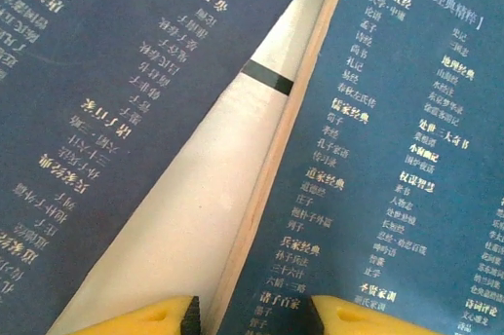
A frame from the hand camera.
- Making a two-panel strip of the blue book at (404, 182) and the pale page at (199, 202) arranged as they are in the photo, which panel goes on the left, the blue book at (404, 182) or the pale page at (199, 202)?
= the pale page
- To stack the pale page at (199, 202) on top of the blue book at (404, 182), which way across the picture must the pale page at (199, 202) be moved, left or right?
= right
